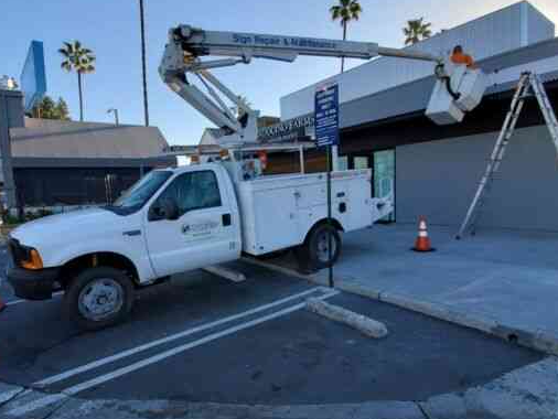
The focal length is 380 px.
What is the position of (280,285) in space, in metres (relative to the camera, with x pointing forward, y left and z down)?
(6.92, -0.01, 1.39)

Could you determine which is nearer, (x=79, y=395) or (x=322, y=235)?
(x=79, y=395)

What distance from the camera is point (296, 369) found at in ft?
12.8

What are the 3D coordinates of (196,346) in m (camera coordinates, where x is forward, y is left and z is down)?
(4.51, 1.01, 1.68)

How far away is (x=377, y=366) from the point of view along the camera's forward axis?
154 inches

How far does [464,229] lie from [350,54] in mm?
5739

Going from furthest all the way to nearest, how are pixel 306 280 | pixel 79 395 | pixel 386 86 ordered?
pixel 386 86
pixel 306 280
pixel 79 395

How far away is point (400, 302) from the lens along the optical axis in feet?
18.4

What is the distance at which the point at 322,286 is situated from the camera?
6694 millimetres

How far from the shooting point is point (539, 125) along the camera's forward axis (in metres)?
10.0

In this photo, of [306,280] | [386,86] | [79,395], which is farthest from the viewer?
[386,86]

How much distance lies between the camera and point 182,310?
19.1 ft

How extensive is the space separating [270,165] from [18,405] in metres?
16.0

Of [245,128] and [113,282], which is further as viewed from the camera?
[245,128]

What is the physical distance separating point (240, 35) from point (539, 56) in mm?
7803

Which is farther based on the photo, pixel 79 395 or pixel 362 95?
pixel 362 95

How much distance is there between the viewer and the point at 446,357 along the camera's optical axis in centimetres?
407

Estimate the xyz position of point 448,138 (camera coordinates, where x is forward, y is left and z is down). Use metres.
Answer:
(11.87, -5.05, -2.13)

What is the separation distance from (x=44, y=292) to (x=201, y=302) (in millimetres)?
2336

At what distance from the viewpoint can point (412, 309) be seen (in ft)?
17.8

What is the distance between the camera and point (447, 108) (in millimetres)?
9558

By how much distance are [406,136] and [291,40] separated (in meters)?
6.60

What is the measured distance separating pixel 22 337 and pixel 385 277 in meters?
5.69
